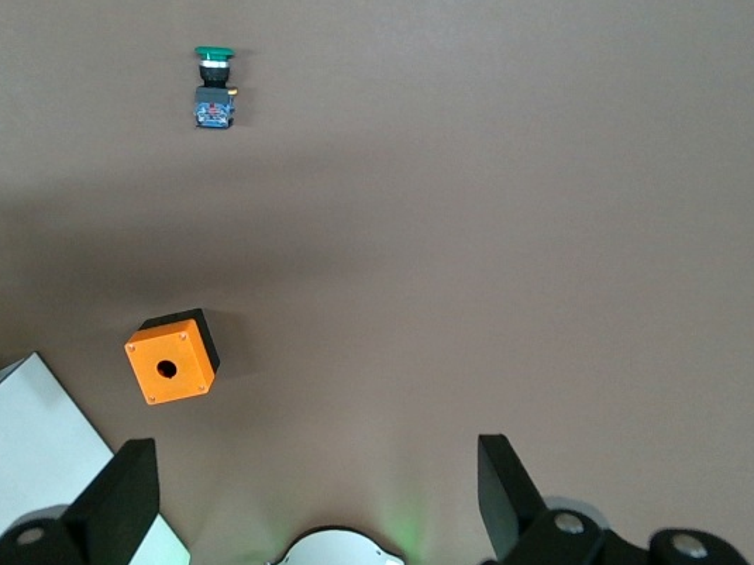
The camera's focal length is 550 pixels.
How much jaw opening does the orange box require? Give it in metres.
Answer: 0.088 m
